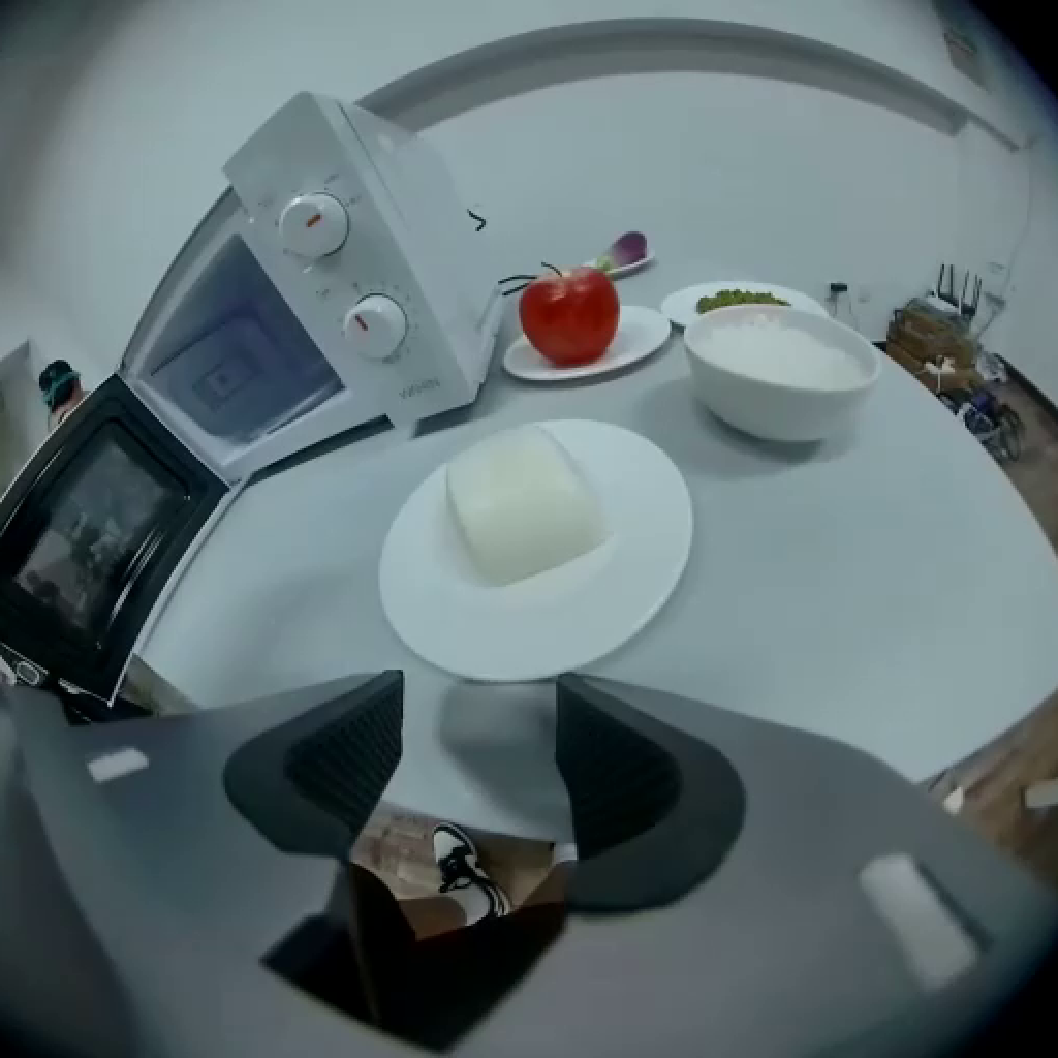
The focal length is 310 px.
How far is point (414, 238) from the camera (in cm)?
16.3
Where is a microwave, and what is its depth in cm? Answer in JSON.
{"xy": [346, 249], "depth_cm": 14.6}
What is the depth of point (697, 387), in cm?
13.8
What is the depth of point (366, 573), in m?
0.19
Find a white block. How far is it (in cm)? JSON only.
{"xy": [525, 507], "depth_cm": 12.4}
